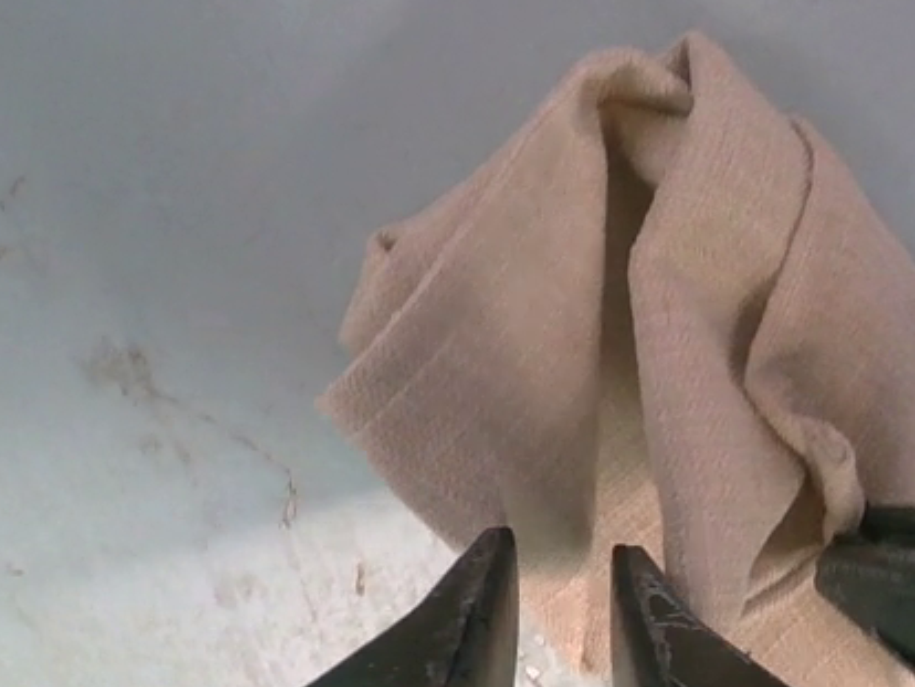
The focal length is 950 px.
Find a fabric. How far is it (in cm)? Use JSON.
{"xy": [668, 367], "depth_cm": 13.7}
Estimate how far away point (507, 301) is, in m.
0.134
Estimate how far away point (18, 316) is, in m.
0.143
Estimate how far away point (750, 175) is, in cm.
14.2
